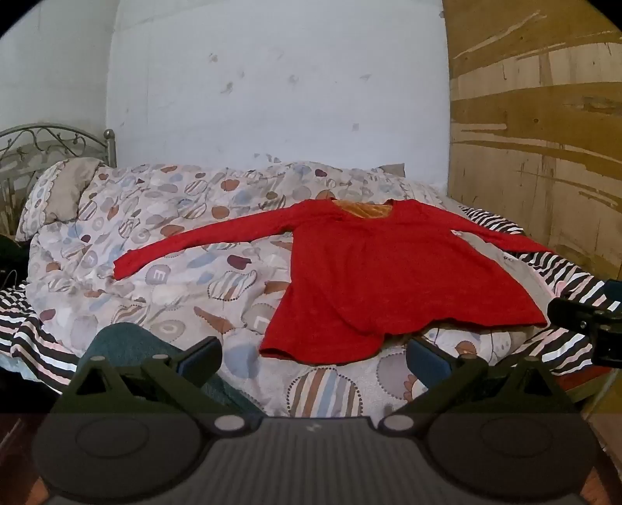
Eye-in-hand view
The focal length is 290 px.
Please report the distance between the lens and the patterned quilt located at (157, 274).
Roughly 19.2 inches from the viewpoint.
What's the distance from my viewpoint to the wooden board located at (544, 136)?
28.2 inches.
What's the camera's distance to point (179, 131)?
61.4 inches.
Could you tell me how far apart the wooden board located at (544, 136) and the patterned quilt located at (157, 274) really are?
They're about 49.8 inches apart.
